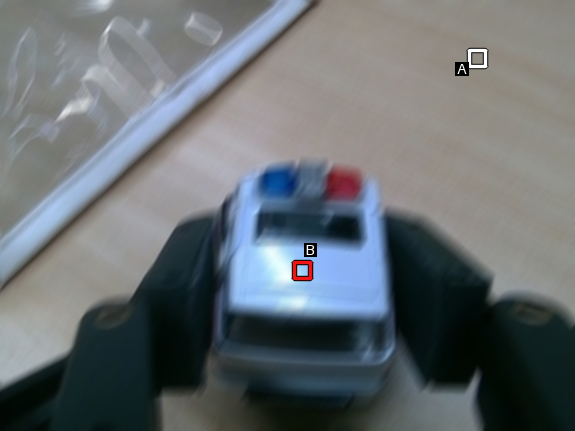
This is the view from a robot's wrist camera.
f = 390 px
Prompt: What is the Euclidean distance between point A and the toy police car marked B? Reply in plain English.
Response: In the real scene, point A and the toy police car marked B are separated by 5.8 inches, point to point.

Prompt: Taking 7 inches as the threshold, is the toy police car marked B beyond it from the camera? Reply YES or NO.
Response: NO

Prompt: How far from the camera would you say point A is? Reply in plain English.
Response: Looking through the camera, point A is about 6.8 inches away.

